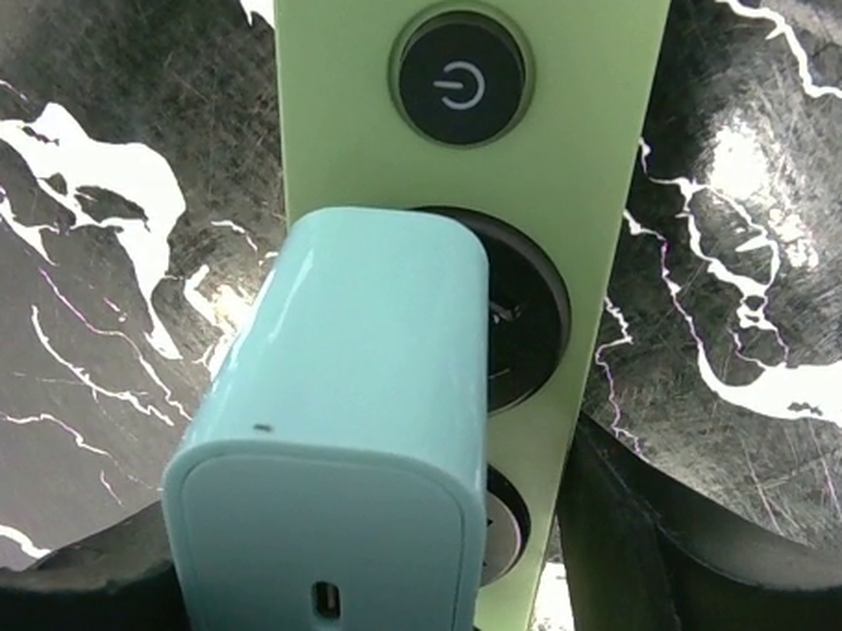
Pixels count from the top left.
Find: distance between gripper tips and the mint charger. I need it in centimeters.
About 8.8cm
